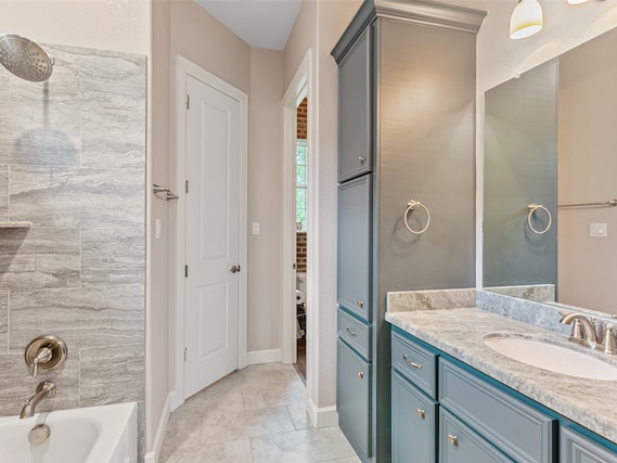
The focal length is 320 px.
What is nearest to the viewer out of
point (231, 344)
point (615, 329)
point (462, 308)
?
point (615, 329)

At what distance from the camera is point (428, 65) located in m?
1.66

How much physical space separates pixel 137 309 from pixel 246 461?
103cm

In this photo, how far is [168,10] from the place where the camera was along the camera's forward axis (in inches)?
79.9

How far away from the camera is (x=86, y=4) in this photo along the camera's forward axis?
1.50 m

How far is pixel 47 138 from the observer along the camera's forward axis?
1457 millimetres

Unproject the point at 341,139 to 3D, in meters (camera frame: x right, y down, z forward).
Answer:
(0.20, -0.57, 1.98)

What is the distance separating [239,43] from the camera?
2.83 m

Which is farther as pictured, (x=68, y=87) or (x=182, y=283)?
(x=182, y=283)

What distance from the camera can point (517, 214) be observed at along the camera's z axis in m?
1.59

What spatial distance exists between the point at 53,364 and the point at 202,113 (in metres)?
1.90

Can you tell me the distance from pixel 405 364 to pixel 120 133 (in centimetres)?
174

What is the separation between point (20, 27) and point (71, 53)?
0.25 m

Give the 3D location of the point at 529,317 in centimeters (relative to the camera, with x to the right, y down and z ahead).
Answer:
(96, 37, 144)

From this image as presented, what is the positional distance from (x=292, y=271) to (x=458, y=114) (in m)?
1.86

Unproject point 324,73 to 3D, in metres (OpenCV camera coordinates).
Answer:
(0.10, -1.00, 2.03)

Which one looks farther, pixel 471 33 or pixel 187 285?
pixel 187 285

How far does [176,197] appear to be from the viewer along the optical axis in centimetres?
215

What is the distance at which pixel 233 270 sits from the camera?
278 centimetres

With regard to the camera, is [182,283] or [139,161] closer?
[139,161]

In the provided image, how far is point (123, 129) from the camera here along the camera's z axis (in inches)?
60.9

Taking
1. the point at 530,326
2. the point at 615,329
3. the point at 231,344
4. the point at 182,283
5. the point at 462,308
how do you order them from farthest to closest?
1. the point at 231,344
2. the point at 182,283
3. the point at 462,308
4. the point at 530,326
5. the point at 615,329

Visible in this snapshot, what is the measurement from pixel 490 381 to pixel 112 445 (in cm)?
145
